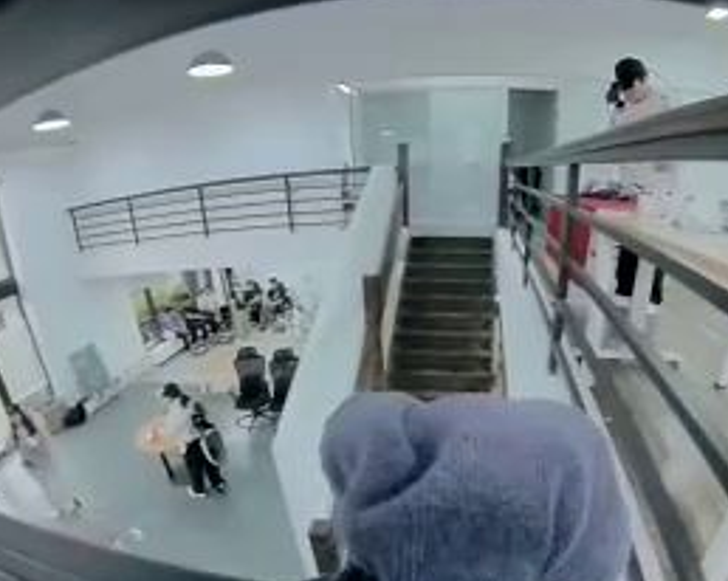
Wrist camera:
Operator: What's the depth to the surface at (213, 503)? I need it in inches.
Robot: 196.2 inches.
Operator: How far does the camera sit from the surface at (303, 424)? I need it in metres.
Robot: 2.931 metres.
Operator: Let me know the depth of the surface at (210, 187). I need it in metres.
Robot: 7.037 metres.
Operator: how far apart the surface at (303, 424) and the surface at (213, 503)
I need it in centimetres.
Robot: 310.4 centimetres.
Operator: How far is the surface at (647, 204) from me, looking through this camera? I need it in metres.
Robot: 1.396 metres.
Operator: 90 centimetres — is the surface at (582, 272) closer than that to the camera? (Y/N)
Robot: N.
